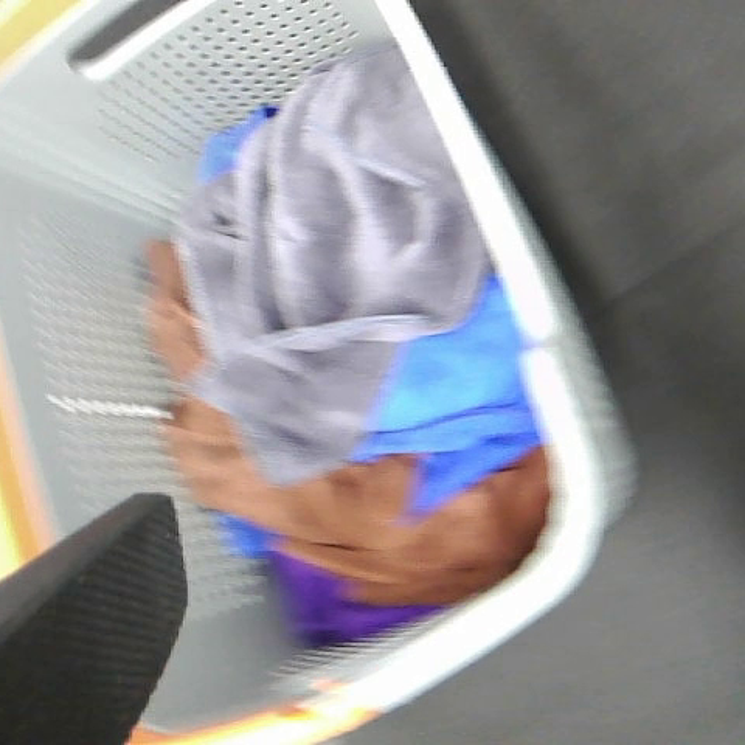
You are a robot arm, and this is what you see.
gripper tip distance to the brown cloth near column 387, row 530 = 0.31m
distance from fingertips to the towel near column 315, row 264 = 0.35m
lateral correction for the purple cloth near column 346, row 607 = left
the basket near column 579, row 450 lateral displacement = right: 0.04m
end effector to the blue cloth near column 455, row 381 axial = 0.29m
